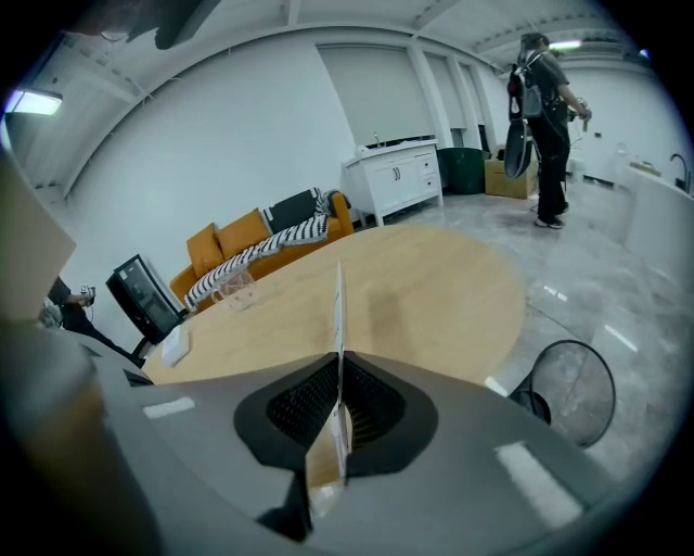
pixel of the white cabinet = (396, 179)
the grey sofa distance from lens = No grey sofa in this image.
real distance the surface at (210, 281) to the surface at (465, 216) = 2.45 m.
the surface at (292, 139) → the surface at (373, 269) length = 1.93 m.
